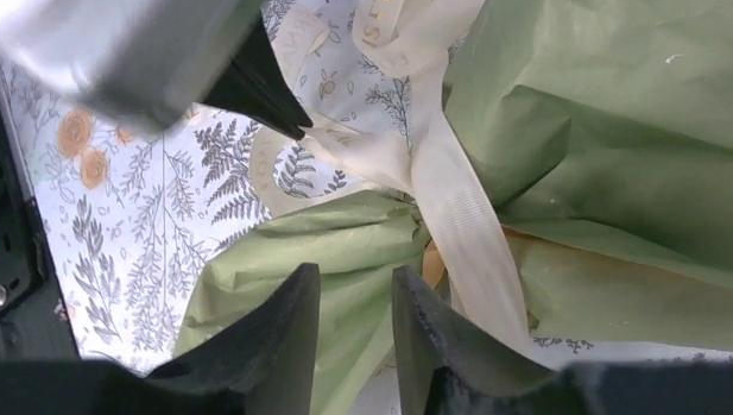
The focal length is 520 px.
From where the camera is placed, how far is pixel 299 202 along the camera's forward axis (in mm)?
297

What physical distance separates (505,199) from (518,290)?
39 mm

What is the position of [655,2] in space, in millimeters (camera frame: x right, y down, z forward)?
(78, -55, 139)

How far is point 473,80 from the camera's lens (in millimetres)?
181

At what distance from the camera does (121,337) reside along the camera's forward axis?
1.080 feet

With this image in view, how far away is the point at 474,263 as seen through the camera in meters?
0.175

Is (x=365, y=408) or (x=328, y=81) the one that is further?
(x=328, y=81)

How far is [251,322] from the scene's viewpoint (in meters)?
0.099

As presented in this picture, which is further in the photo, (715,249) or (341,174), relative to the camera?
(341,174)

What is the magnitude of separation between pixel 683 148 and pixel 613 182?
0.084ft

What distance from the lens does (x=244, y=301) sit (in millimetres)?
230

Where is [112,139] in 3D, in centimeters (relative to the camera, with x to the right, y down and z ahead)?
(-18.5, -4.9, 36.8)

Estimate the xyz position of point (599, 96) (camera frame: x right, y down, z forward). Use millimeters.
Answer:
(70, -33, 155)

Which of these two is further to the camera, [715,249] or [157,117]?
[715,249]

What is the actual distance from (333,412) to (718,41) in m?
0.169

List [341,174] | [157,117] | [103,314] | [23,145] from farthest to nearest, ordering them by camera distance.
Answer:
[23,145]
[103,314]
[341,174]
[157,117]

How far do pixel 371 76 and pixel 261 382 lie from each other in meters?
0.247

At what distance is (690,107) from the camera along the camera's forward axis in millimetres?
151

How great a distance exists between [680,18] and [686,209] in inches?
2.42

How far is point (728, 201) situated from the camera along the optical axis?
0.518ft

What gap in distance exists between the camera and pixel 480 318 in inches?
6.83

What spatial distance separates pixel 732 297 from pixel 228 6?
0.156m

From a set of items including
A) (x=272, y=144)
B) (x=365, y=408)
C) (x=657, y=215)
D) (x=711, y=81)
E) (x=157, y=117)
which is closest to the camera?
(x=157, y=117)
